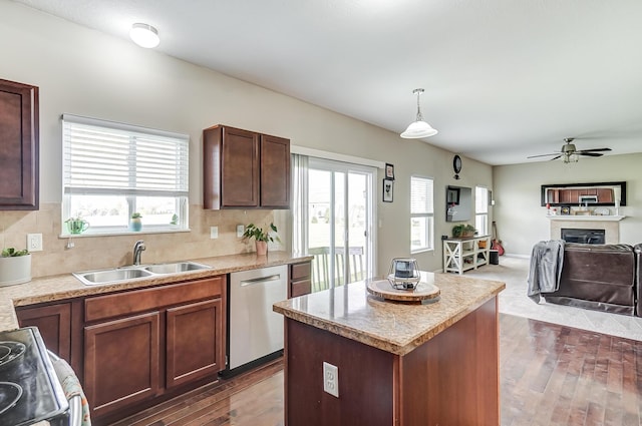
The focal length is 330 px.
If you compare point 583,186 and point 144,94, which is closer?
point 144,94

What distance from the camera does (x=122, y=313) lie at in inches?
81.0

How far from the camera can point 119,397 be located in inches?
81.2

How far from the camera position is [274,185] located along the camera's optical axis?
3.29 metres

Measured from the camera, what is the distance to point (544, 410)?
2.25 m

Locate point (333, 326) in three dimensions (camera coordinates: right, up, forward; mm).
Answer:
(49, -442, 1297)

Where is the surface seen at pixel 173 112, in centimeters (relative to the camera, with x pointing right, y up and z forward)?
(-129, 87, 289)

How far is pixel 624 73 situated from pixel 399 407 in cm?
391

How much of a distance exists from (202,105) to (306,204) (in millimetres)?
1548

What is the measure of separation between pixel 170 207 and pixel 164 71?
3.84 feet

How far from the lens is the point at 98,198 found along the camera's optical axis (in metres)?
2.57

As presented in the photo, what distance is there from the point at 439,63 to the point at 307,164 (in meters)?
1.74

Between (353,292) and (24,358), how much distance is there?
1.33 meters

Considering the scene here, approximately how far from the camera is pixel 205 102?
3104 mm

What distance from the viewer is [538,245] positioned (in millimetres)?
4672

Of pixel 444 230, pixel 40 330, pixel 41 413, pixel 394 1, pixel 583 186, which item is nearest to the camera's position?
pixel 41 413

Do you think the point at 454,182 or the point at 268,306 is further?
the point at 454,182

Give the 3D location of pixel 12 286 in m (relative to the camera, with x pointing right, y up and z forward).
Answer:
(-1.78, -0.42, 1.92)

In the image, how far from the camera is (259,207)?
3180 millimetres

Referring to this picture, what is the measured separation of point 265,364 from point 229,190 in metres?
1.55

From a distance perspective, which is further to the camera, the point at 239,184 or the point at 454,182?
the point at 454,182

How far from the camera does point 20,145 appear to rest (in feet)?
6.35

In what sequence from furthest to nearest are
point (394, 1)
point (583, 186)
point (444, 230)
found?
1. point (583, 186)
2. point (444, 230)
3. point (394, 1)
